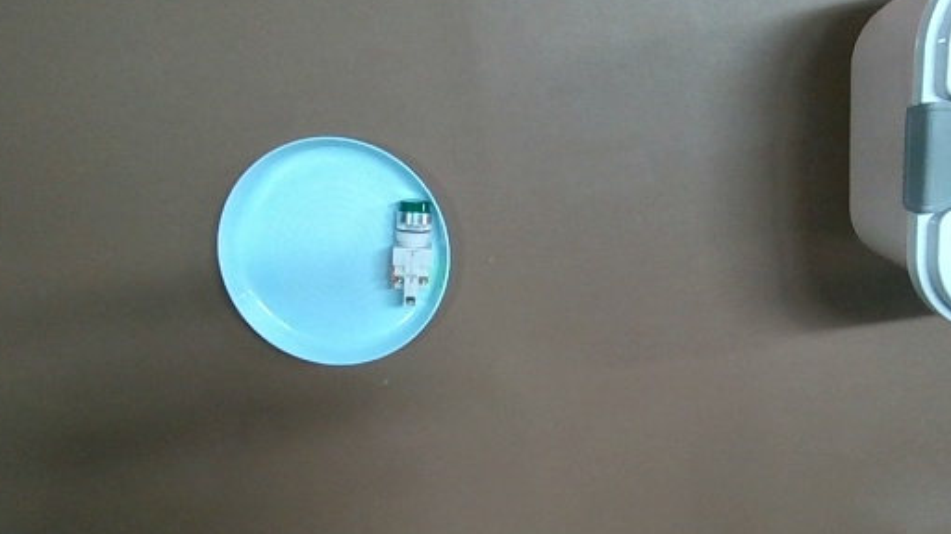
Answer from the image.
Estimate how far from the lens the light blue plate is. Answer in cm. around 58.1 centimeters
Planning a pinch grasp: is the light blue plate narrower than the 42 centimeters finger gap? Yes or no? yes
